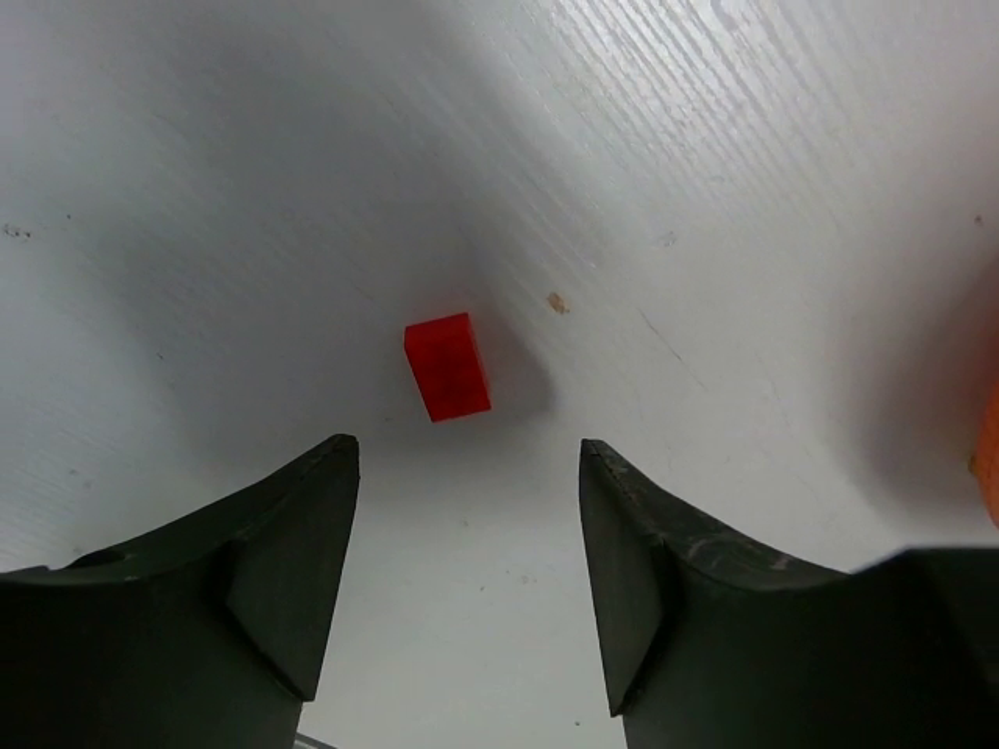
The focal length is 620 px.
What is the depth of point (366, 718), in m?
0.256
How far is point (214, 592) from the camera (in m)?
0.074
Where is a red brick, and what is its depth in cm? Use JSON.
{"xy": [447, 367], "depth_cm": 14.9}
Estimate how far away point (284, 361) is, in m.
0.155
